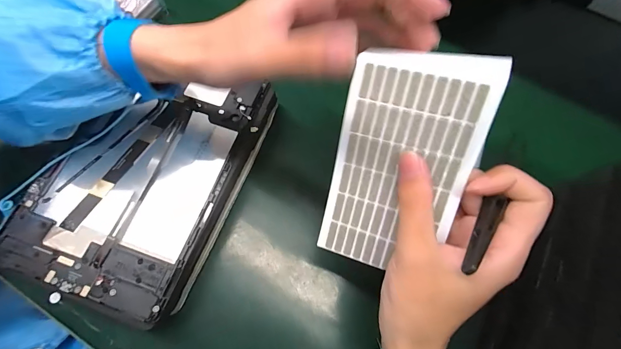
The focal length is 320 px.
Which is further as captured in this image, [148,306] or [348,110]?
[148,306]

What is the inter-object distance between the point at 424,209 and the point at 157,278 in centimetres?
20.6

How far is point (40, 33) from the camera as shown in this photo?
19.4 cm

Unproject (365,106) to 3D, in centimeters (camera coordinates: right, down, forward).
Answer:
(3.5, -4.3, 19.9)

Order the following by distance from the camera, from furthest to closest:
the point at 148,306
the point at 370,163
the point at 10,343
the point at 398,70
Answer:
1. the point at 10,343
2. the point at 148,306
3. the point at 370,163
4. the point at 398,70

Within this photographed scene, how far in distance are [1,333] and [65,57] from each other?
0.26 meters

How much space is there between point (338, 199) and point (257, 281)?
150mm

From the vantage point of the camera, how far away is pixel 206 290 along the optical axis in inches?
12.26

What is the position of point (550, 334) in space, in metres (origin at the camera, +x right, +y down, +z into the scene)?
(0.172, 0.114, 0.229)

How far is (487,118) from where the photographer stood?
0.18 m

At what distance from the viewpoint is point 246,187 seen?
34.5cm

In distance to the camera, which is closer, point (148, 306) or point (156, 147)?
point (148, 306)

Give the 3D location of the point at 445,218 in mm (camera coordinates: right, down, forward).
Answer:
(85, 28, 202)

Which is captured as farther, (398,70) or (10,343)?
(10,343)

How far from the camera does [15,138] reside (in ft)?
0.82

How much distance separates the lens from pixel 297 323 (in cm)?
30.0

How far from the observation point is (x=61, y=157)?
10.93 inches

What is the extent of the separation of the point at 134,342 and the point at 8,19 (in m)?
0.26

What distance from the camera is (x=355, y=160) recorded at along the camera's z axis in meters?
0.21

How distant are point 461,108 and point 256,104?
0.640 feet

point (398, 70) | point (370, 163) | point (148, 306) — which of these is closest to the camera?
point (398, 70)

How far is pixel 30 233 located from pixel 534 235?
0.36 metres

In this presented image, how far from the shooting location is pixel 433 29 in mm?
191
